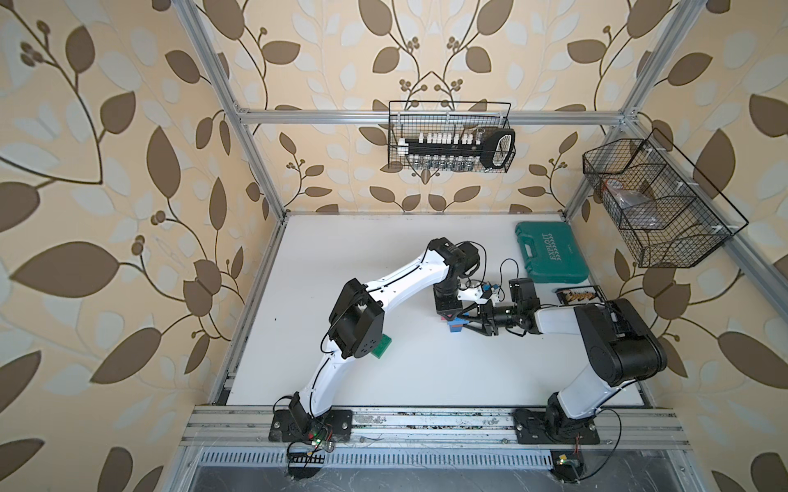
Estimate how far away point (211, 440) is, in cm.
73.8
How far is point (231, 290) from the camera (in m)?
0.95
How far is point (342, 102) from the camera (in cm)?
91.8
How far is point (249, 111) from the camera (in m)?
0.93
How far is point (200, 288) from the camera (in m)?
0.81
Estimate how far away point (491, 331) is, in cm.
84.1
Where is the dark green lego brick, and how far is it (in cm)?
(384, 342), 88.2 cm
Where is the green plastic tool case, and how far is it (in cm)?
(552, 253), 103.6 cm
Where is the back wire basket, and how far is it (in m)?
(407, 119), 0.926 m
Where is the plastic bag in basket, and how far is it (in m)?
(637, 210), 0.710 m
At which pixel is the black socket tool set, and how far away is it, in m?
(486, 148), 0.848 m
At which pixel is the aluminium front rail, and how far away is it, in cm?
(201, 428), 76.5 cm
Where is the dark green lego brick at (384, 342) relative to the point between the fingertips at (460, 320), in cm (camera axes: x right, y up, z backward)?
-22.1, -6.4, 0.1
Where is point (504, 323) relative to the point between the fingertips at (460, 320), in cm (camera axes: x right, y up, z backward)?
10.8, 0.8, 6.7
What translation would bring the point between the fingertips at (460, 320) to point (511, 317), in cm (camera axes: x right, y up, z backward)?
12.3, 2.7, 7.7
